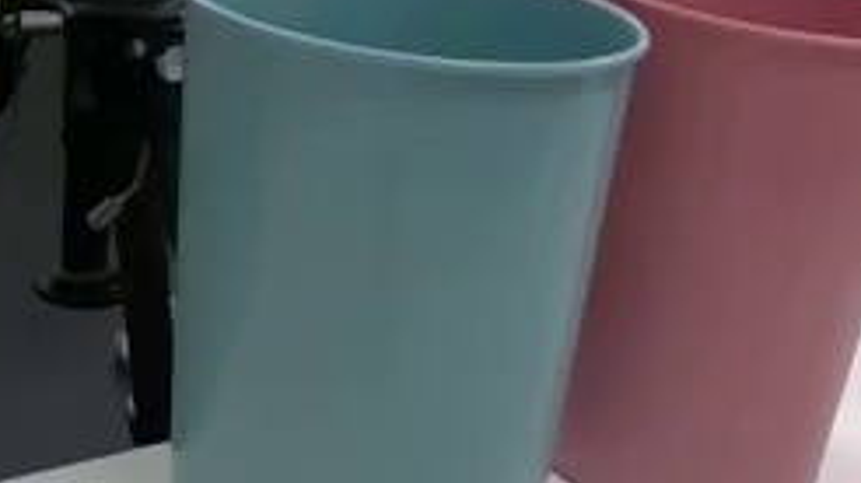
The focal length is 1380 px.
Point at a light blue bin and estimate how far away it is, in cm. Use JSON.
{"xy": [390, 229], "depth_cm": 43.1}
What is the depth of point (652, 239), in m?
0.57
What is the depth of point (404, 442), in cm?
46.8
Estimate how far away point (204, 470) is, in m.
0.50
